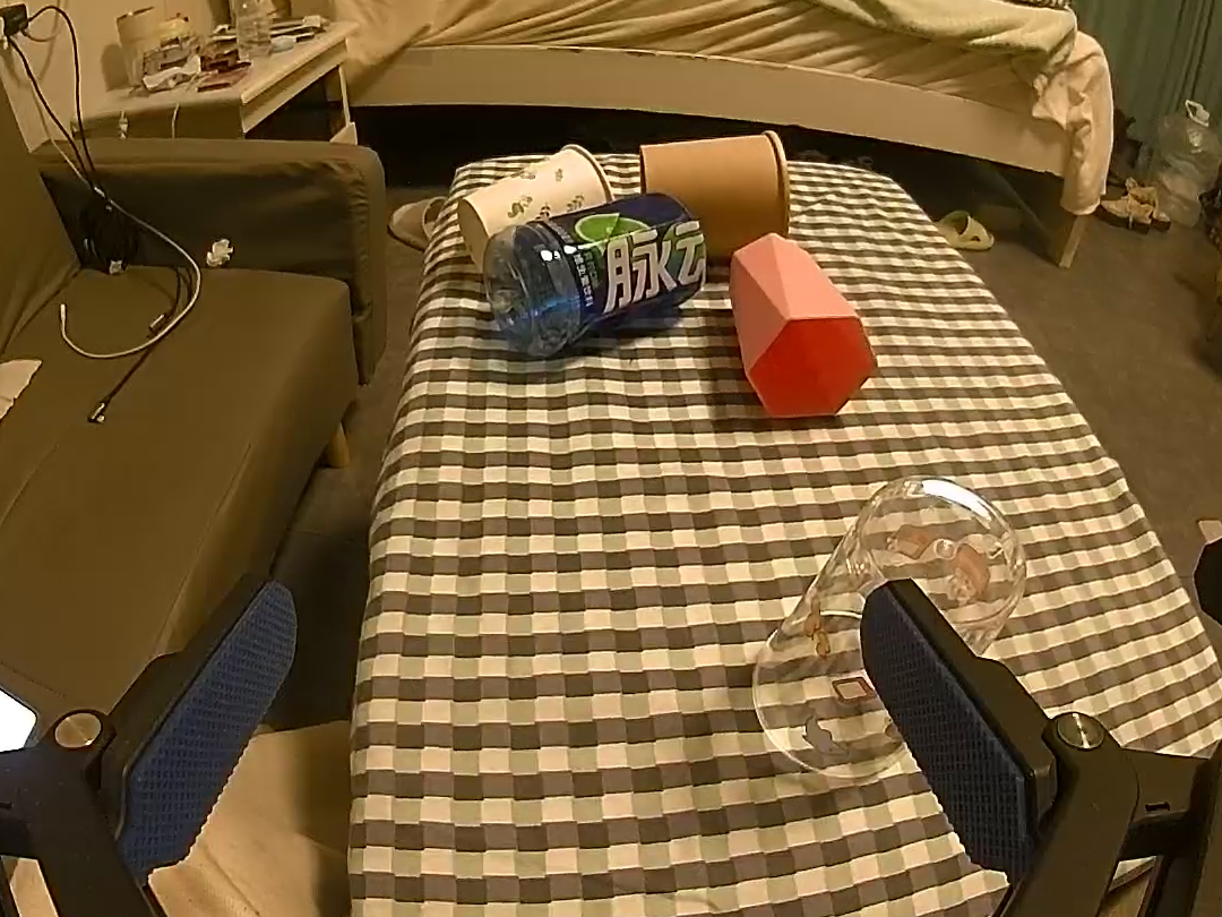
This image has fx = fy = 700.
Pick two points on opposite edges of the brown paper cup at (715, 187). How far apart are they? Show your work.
Real span ≈ 8.2 cm
Edge pixels: (711, 138), (723, 266)
Apparent span = √((723 − 711)² + (266 − 138)²) = 129 px
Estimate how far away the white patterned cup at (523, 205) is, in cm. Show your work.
Real span ≈ 9.1 cm
Edge pixels: (463, 238), (596, 165)
Apparent span = √((596 − 463)² + (238 − 165)²) = 152 px
Depth = focal length × real span ÷ apparent span = 700 × 9.1 ÷ 152 = 41.9 cm
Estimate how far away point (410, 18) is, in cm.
132.2
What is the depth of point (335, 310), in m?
0.803
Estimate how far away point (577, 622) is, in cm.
25.7
